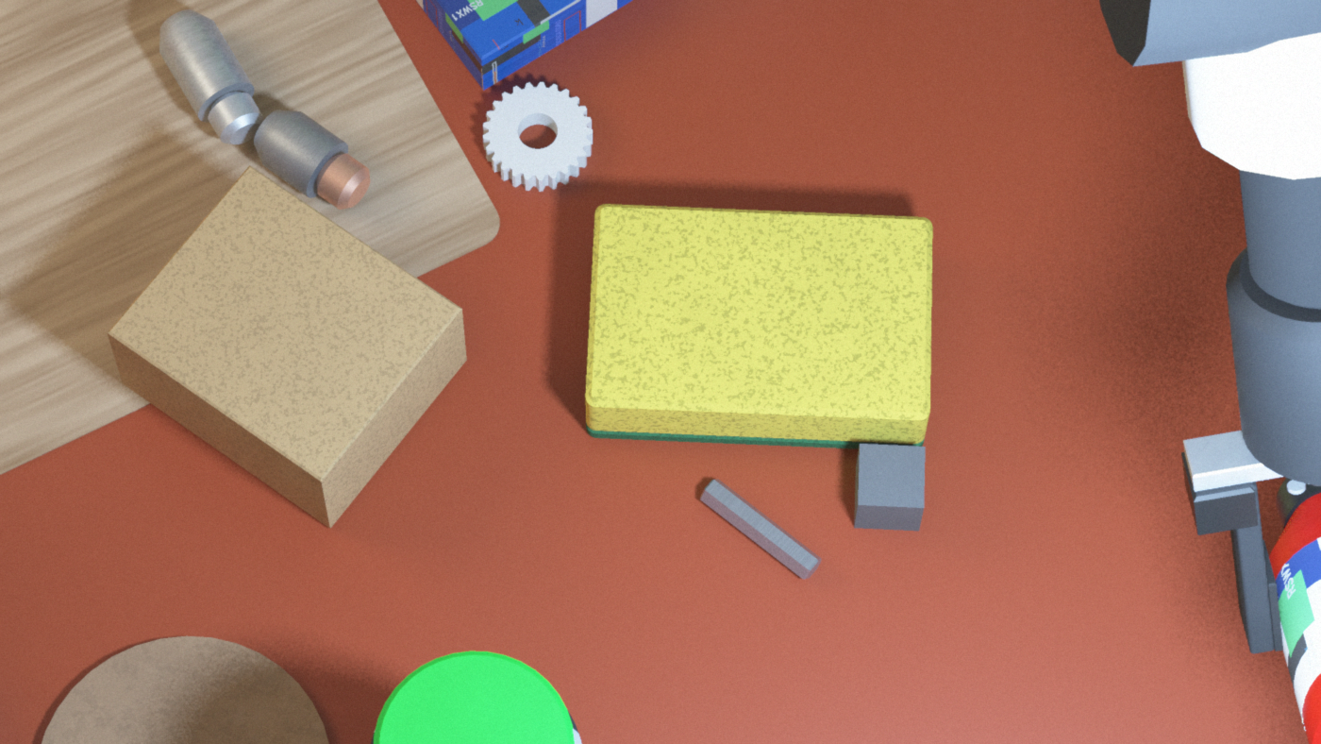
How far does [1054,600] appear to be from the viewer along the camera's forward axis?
1.27 m

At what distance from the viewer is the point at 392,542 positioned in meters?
1.28

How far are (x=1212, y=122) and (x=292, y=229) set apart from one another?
1.291 feet

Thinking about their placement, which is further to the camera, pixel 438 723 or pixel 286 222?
pixel 286 222

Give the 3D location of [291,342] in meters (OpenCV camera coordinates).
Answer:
(-0.121, -0.010, 1.256)

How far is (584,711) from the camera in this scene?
4.120 feet

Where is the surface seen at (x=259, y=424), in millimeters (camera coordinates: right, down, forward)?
(-130, 17, 1244)

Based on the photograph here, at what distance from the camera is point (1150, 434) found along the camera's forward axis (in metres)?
1.30

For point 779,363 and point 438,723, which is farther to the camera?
point 779,363

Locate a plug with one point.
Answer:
(209, 76)

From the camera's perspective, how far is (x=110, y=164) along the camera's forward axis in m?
1.33

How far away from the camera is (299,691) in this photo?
125.3 cm

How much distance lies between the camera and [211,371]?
1.25 m

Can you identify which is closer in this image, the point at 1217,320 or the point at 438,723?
the point at 438,723

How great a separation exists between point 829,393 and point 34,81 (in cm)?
30.6

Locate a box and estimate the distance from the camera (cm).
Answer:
[289,346], 125.5 cm

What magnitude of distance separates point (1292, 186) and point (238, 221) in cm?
41.6

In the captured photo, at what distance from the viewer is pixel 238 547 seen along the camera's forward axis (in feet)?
4.19

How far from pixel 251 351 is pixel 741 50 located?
8.55 inches
